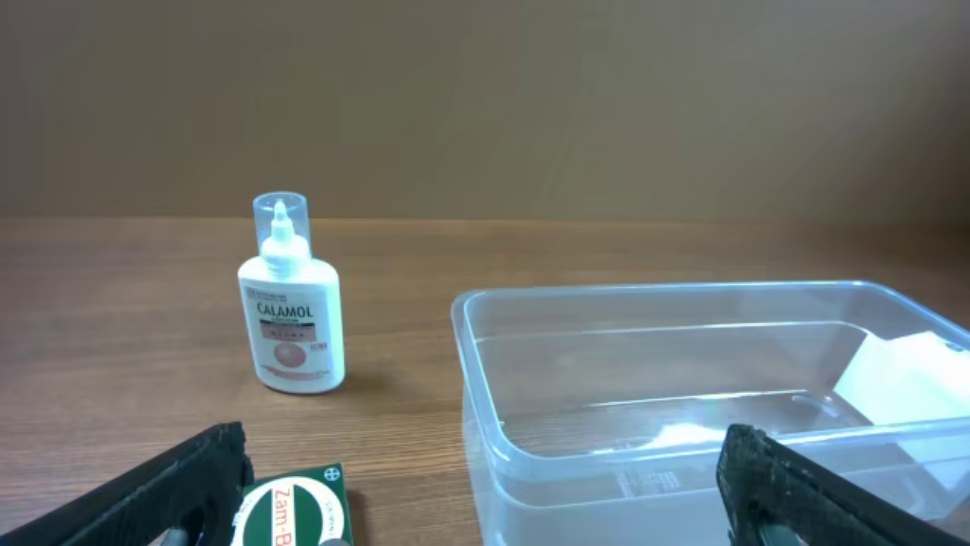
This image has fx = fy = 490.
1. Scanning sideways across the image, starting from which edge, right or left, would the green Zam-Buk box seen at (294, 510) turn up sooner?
left
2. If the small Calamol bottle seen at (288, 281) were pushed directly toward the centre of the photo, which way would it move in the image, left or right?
right
